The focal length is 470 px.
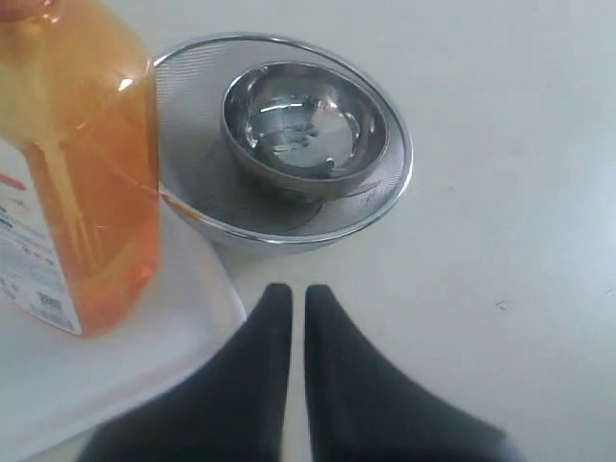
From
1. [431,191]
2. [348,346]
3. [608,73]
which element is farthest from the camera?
[608,73]

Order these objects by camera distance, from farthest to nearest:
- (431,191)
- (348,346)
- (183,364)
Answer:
(431,191) → (183,364) → (348,346)

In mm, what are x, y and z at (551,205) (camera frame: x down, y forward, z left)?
(-4, 485, -249)

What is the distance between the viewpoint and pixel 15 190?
0.637 feet

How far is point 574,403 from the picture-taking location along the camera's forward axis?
359 mm

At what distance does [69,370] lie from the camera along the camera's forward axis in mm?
303

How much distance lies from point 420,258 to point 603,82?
448mm

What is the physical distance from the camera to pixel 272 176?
13.80 inches

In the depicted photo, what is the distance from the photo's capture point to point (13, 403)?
28.5 cm

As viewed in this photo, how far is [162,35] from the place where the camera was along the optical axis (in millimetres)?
524

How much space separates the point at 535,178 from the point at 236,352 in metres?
0.499

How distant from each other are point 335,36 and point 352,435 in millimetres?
590

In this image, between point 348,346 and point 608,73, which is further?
point 608,73

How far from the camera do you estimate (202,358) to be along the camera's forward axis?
32.4 centimetres

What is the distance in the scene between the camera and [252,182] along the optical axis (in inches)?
14.85

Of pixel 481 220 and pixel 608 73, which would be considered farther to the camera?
pixel 608 73

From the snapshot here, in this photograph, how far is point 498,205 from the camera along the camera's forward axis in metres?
0.471

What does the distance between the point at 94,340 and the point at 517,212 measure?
39.0cm

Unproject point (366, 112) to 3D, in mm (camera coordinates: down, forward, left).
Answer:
(-84, 411, -53)

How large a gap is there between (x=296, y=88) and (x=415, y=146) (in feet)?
0.499

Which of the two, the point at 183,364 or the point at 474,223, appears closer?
the point at 183,364

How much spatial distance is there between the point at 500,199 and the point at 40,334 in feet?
1.356

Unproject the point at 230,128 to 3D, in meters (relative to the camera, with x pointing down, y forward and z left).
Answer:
(-0.064, 0.371, 0.059)
